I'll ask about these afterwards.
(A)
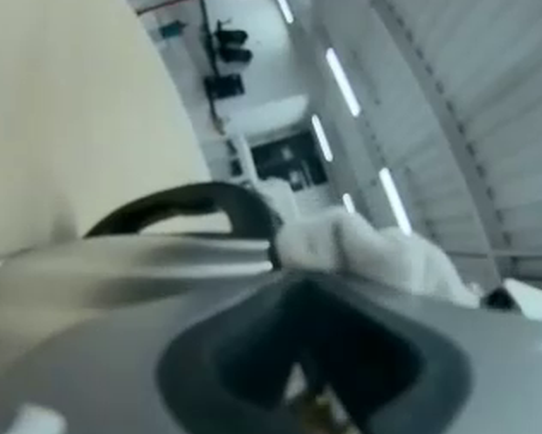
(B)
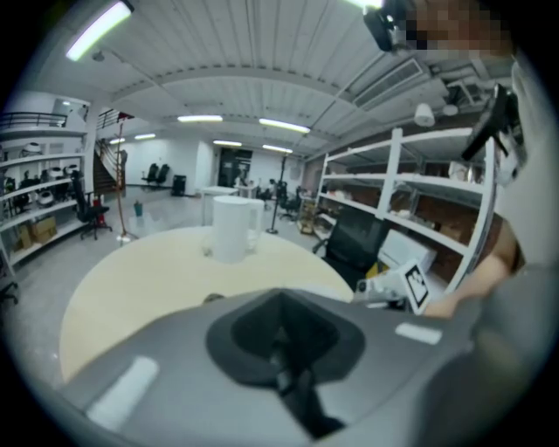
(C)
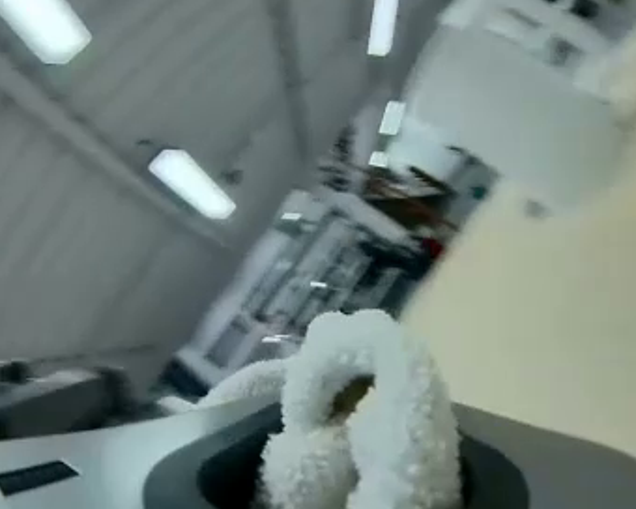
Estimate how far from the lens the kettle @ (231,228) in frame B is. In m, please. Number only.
0.46
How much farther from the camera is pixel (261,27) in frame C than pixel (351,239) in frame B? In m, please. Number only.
0.92
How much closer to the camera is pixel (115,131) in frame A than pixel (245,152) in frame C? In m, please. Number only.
2.63
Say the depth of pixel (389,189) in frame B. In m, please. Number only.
1.19
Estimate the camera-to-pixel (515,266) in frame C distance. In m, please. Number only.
0.33
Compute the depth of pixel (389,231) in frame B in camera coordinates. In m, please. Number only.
1.14
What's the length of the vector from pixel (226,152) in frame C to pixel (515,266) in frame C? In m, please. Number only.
2.93
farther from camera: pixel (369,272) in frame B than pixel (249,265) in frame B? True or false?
true
